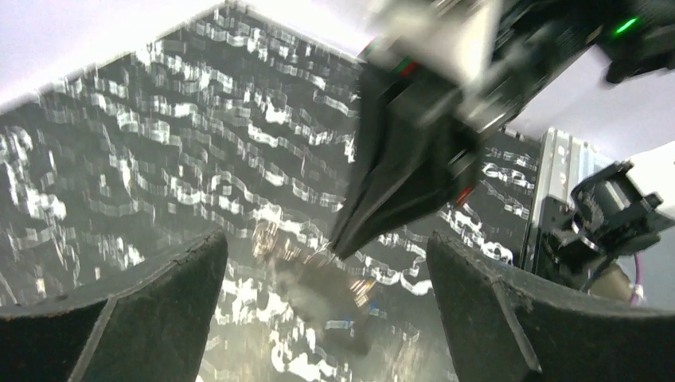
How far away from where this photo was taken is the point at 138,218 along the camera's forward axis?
39.9cm

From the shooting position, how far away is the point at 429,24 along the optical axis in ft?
0.47

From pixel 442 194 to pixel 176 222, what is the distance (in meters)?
0.32

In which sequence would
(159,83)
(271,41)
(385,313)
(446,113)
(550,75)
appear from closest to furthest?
(446,113) < (550,75) < (385,313) < (159,83) < (271,41)

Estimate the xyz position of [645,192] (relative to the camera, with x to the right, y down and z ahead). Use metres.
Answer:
(0.326, -0.001, 0.352)

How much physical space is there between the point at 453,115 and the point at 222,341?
30.0cm

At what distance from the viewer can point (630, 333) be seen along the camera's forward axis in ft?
0.16

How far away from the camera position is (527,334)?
73 mm

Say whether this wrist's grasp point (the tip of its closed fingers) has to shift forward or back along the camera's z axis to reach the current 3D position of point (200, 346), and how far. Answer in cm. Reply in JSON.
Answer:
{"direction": "back", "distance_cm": 3.1}

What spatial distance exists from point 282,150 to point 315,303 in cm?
23.0

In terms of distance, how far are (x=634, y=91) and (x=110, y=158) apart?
79.5 cm

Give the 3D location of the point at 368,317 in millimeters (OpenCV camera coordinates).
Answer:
(41, 135, 377)

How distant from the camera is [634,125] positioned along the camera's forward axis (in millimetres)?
583

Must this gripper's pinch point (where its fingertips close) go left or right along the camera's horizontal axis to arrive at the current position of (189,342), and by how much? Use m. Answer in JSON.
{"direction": "left", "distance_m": 0.043}

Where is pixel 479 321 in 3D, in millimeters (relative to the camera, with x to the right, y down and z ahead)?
(42, 36, 96)

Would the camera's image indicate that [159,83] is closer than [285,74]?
Yes

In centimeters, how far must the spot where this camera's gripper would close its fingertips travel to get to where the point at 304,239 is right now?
27.6

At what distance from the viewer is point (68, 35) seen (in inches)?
20.01

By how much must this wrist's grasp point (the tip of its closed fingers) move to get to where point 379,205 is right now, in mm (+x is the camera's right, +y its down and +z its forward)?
(31, -11, 54)

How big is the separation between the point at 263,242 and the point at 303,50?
0.44 metres

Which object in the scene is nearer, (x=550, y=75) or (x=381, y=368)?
(x=550, y=75)

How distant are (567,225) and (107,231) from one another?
22.05 inches

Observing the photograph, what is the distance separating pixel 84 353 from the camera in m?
0.06

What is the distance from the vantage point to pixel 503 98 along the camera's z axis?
0.18 metres

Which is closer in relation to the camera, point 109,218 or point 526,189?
point 109,218

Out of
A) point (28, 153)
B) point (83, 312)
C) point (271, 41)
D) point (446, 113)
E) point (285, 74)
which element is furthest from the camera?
point (271, 41)

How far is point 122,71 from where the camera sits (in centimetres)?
54.9
